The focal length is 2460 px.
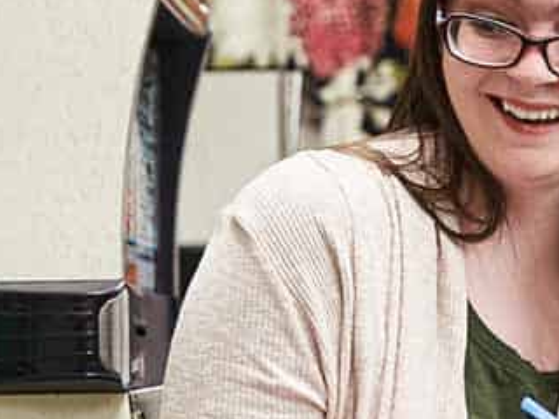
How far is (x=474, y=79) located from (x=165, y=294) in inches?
49.7

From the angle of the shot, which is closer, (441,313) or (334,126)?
(441,313)

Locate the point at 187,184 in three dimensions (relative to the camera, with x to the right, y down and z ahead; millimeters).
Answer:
(-141, -39, 3788)

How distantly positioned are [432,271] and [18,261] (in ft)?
2.10

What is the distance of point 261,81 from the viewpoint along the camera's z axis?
155 inches

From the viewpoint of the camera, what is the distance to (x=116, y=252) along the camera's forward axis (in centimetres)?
249

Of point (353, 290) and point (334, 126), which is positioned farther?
point (334, 126)

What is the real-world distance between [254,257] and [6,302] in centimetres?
60

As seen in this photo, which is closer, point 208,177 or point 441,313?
point 441,313

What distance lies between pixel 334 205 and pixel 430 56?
20 centimetres

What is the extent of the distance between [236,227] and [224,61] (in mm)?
2397

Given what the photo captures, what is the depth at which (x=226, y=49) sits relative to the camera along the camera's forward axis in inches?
169

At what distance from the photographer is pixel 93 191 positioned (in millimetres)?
2511

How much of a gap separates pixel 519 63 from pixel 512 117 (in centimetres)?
5

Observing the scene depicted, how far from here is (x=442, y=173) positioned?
2.03 metres

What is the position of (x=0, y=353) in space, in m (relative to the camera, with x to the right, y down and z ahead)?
(-0.28, 0.14, 2.46)

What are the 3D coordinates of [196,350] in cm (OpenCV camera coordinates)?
(-6, 11, 189)

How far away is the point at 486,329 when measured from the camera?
2.00 meters

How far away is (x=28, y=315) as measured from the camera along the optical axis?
96.5 inches

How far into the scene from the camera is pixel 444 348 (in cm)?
195

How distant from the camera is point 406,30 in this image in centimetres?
436
